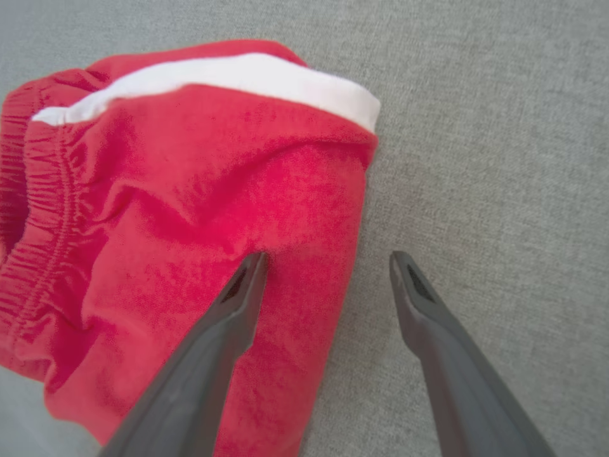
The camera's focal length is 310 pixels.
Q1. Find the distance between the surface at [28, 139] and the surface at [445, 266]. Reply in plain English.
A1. The estimated distance from the surface at [445, 266] to the surface at [28, 139] is 0.155 metres.

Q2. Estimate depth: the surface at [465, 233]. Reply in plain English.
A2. In camera coordinates, the surface at [465, 233] has a depth of 0.100 metres.

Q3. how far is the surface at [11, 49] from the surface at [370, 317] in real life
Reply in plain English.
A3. The surface at [370, 317] and the surface at [11, 49] are 0.326 metres apart.

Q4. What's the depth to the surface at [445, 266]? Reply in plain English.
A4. The camera sees the surface at [445, 266] at a depth of 0.101 metres.

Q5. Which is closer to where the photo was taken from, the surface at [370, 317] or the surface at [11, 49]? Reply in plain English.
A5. In the comparison between the surface at [370, 317] and the surface at [11, 49], the closer to the camera is the surface at [370, 317].

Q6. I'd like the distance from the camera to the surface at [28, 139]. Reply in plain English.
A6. Along the camera's viewing axis, the surface at [28, 139] is 0.119 metres out.

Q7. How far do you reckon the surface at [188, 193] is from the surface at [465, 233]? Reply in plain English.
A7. The surface at [465, 233] lies at a distance from the surface at [188, 193] of about 0.091 metres.

